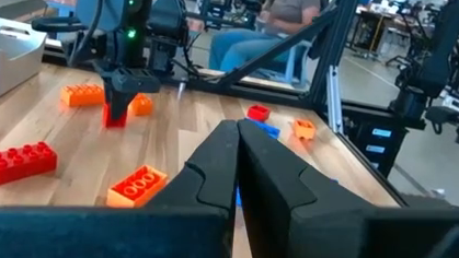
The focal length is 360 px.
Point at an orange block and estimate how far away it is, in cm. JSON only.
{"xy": [135, 189], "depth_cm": 37.2}
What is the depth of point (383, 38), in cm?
445.1
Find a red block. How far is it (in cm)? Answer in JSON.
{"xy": [21, 162], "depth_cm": 37.8}
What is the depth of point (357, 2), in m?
0.744
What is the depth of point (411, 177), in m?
2.579
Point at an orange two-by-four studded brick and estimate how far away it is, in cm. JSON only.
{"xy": [142, 105], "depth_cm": 59.7}
